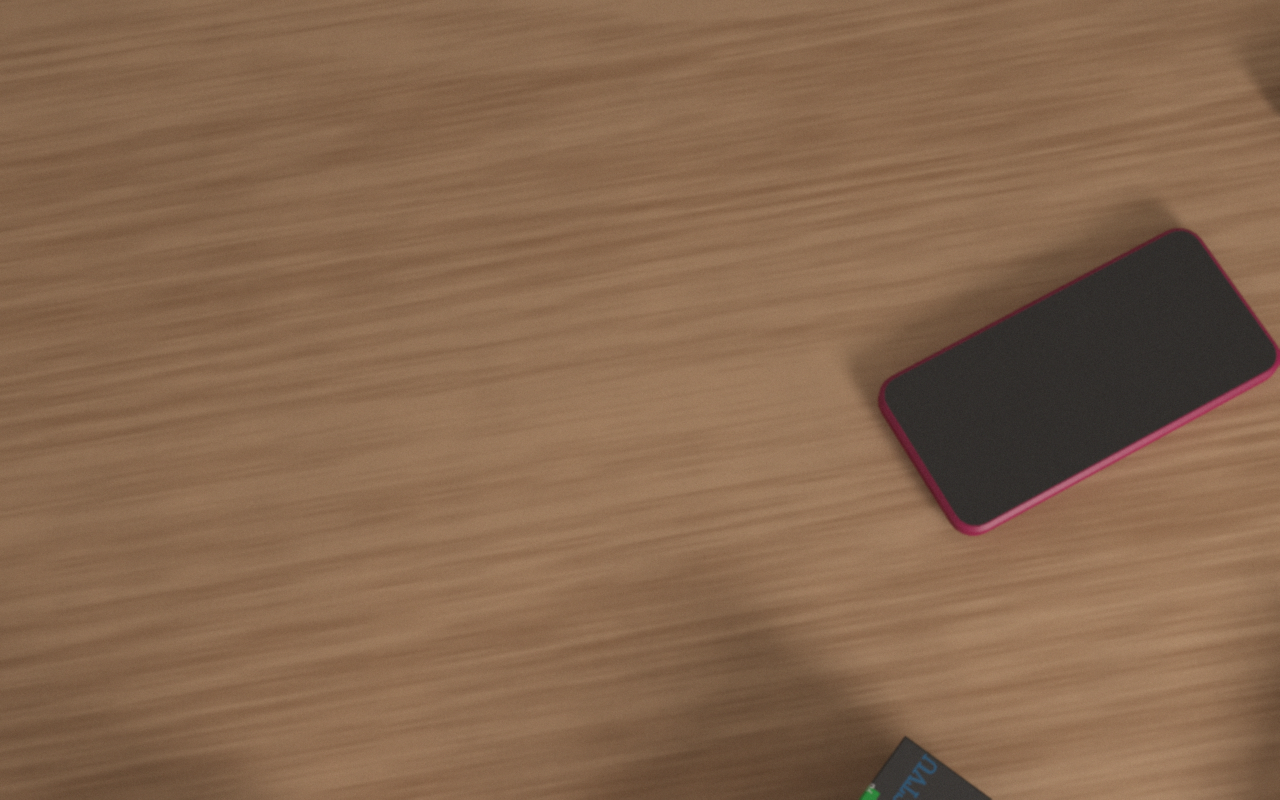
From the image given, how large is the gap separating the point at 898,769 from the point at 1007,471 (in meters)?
0.13

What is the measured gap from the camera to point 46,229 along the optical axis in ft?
2.54

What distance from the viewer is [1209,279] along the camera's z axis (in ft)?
2.41

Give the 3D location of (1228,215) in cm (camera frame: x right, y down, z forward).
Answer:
(23.0, -7.2, 75.2)

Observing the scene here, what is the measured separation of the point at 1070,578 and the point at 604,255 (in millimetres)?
218

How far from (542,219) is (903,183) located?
0.14 meters

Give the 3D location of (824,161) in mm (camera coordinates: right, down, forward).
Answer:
(74, -95, 768)

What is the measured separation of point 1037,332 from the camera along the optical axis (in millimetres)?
730

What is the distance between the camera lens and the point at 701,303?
0.75 m

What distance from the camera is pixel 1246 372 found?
72.0cm

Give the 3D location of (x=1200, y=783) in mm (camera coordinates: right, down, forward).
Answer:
(198, 135, 677)

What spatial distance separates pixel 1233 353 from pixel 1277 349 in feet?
0.06

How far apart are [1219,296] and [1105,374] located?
55 mm

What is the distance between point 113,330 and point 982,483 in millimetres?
342

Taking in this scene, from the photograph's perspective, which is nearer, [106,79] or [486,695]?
[486,695]

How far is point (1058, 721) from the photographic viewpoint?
687 millimetres

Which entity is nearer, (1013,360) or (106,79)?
(1013,360)

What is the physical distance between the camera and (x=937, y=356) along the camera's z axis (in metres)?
0.73

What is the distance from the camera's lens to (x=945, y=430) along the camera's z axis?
718mm

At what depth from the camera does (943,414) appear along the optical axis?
2.362ft

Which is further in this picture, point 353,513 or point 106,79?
point 106,79
